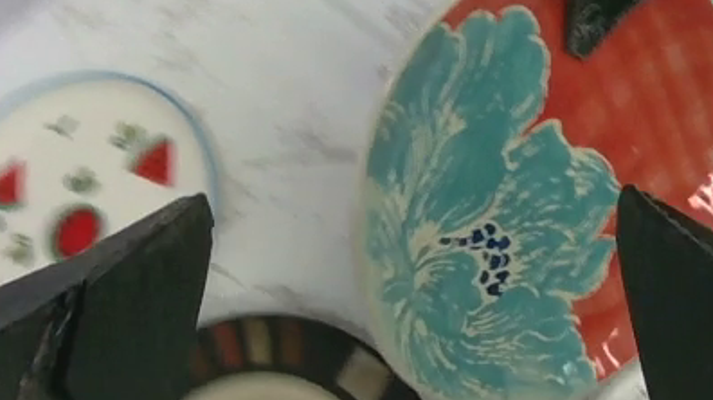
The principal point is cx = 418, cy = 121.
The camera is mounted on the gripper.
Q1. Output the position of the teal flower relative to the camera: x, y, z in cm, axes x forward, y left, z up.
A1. (30.6, -2.9, -3.8)

